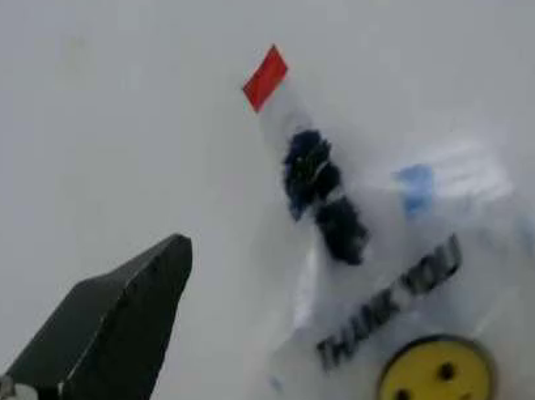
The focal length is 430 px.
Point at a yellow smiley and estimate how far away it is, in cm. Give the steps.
Location: (436, 386)
Endpoints: (377, 395), (492, 395)
Span in pixels = 492 - 377 = 115 px
Physical span ≈ 11.0 cm
Depth = focal length * physical span / span in pixels = 430 * 11.0 / 115 = 41.1 cm
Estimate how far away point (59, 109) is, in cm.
53.0
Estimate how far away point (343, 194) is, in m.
0.417
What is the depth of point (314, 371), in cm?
44.0
